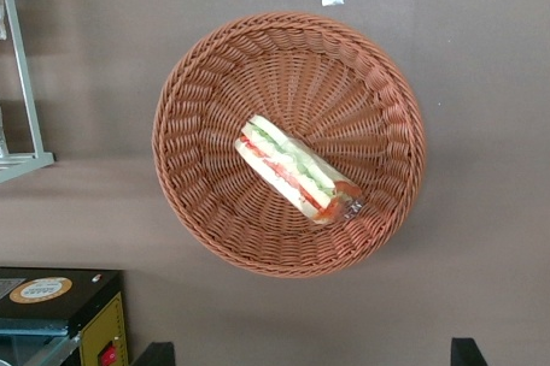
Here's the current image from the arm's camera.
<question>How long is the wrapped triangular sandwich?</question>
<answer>About 6.5 in.</answer>
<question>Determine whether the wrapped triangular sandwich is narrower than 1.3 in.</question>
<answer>No.</answer>
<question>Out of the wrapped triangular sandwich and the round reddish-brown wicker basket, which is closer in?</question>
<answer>The wrapped triangular sandwich.</answer>
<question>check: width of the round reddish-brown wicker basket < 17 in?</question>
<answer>Yes.</answer>
